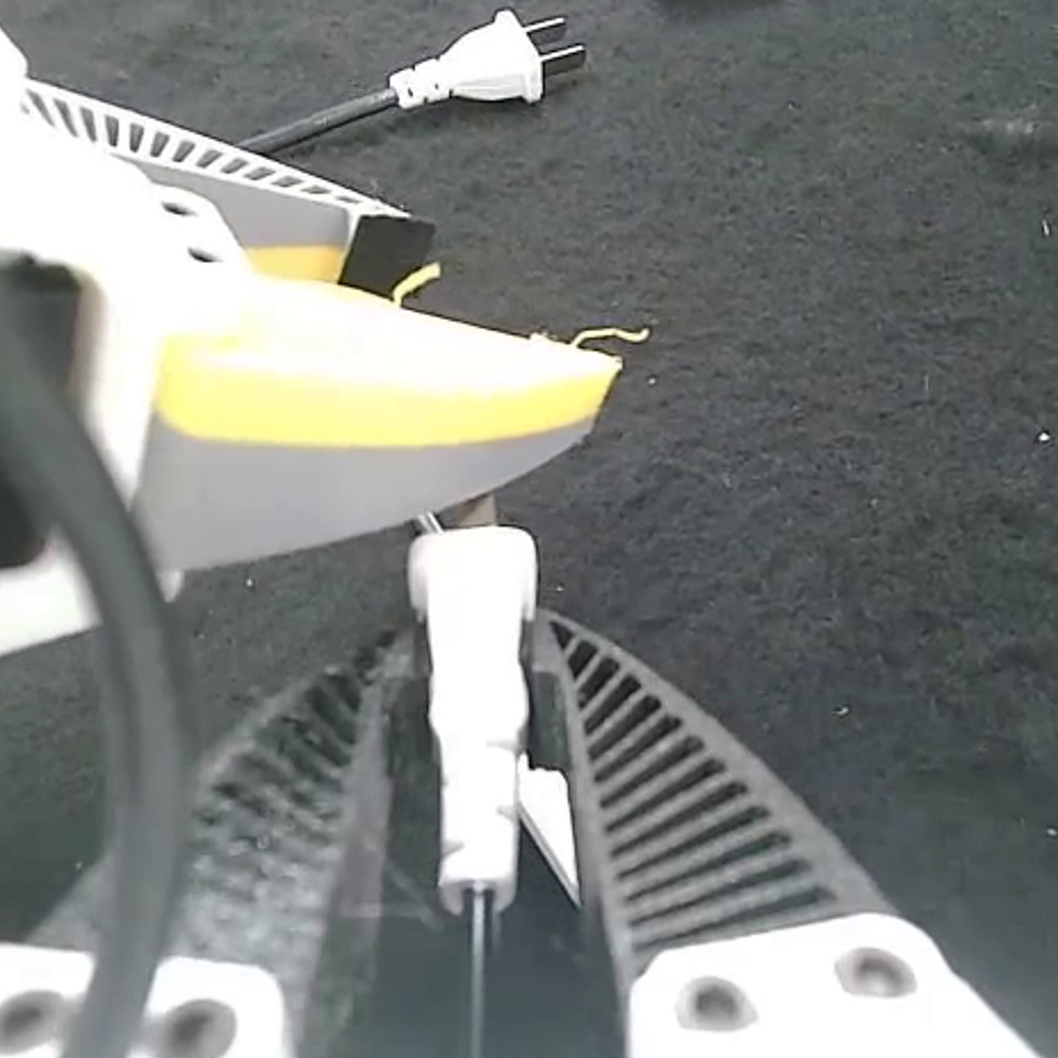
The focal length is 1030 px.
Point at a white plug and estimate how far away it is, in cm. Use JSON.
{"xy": [493, 62], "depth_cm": 27.5}
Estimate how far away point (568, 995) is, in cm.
15.6
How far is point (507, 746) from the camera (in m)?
0.118
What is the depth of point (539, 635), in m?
0.125
